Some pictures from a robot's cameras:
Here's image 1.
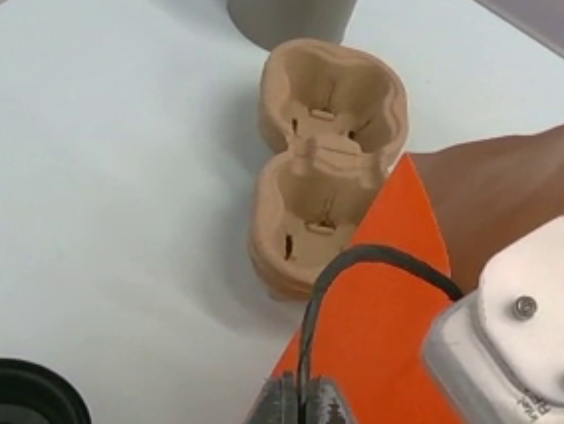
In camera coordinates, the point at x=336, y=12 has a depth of twenty-six inches.
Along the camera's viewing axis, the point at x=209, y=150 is twenty-three inches out.
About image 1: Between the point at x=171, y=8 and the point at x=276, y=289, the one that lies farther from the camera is the point at x=171, y=8.
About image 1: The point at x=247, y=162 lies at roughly twenty-three inches from the camera.
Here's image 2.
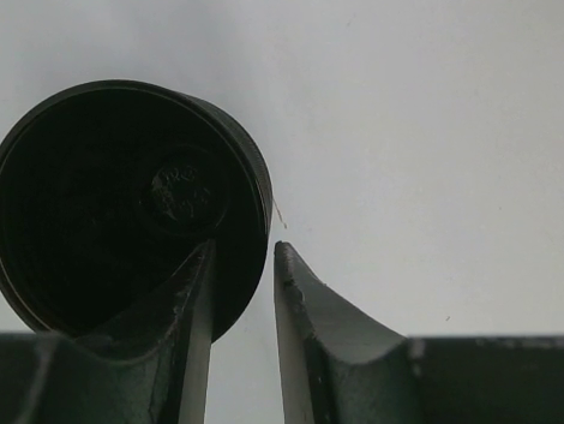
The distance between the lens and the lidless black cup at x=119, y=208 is eight inches.
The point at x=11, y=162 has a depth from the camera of six inches.
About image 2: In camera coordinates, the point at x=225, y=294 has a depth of six inches.
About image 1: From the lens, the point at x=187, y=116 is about twenty-four inches away.
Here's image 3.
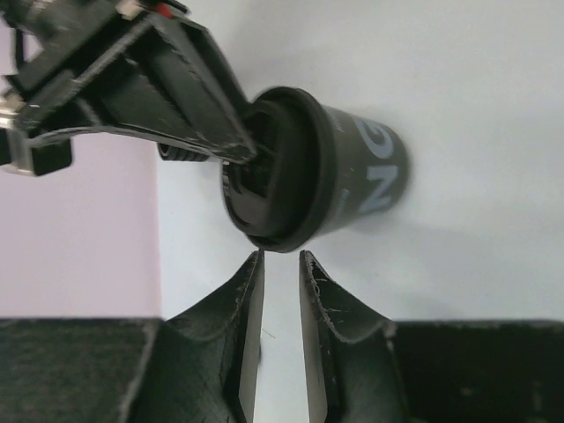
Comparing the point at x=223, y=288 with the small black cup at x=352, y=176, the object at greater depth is the small black cup at x=352, y=176.
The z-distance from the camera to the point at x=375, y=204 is nine inches.
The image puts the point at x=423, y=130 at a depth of nine inches.
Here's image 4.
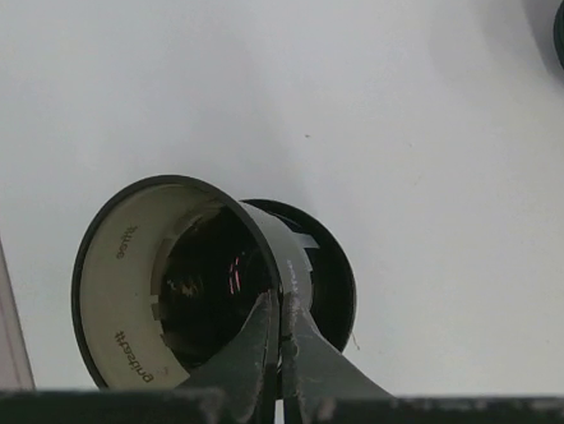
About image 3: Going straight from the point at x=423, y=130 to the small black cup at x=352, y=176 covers three inches.
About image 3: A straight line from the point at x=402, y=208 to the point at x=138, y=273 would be twenty-five inches long.
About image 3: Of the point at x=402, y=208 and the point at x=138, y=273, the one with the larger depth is the point at x=138, y=273.
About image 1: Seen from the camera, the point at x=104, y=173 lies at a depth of twenty-two inches.
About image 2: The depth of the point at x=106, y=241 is seven inches.
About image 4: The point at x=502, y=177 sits fourteen inches from the camera.
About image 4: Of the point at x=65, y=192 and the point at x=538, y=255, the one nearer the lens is the point at x=538, y=255.
